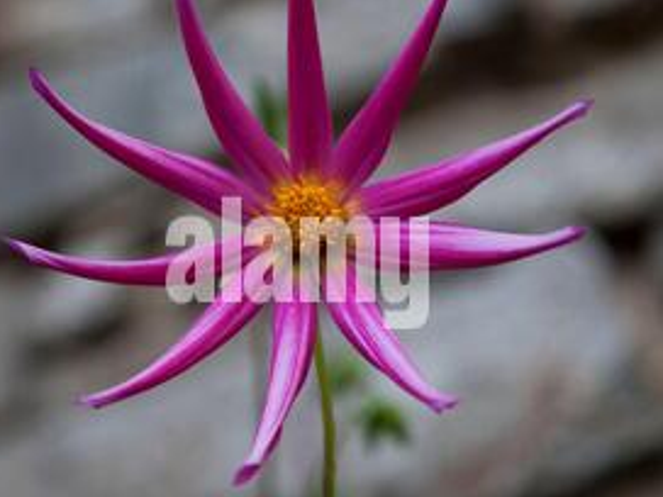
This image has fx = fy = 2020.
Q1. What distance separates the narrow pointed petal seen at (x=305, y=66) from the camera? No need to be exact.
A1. Approximately 42 cm

